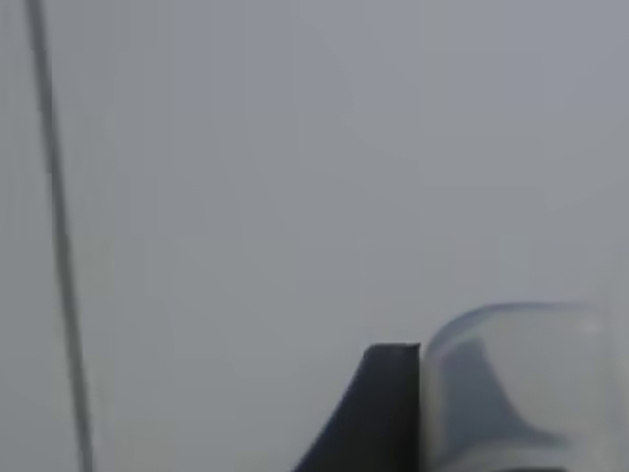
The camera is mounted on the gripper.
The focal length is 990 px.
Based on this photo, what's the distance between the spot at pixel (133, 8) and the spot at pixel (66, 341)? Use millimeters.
146 millimeters
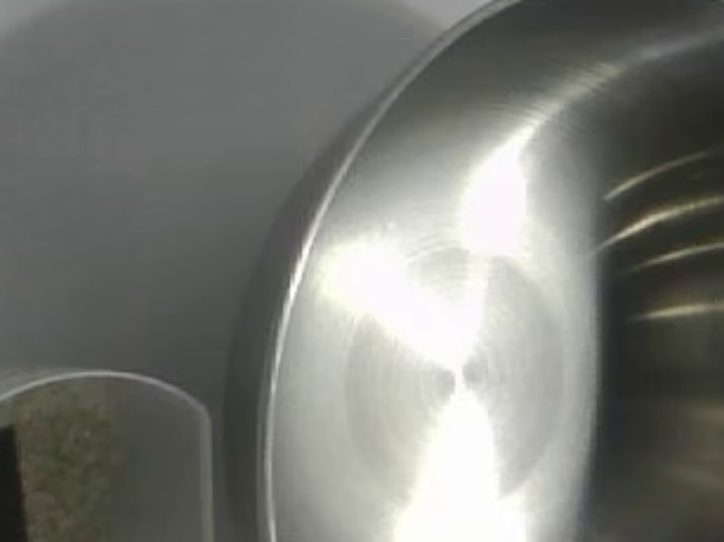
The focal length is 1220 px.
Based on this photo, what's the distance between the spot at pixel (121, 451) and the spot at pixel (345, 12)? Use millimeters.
140 millimeters
